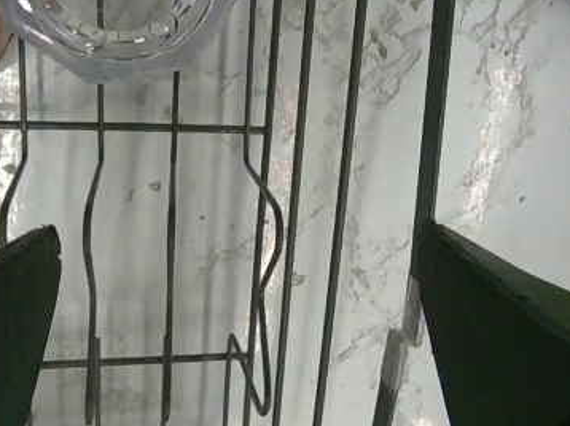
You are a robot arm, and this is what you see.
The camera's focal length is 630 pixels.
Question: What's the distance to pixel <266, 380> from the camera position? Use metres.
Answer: Its depth is about 0.334m.

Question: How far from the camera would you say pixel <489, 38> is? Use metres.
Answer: It's roughly 0.304m from the lens.

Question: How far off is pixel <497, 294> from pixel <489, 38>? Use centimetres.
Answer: That's roughly 23.1cm.

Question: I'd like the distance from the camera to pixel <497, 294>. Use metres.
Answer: Its depth is about 0.105m.

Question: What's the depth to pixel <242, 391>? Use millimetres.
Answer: Roughly 333mm from the viewpoint.

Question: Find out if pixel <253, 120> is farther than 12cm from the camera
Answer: Yes

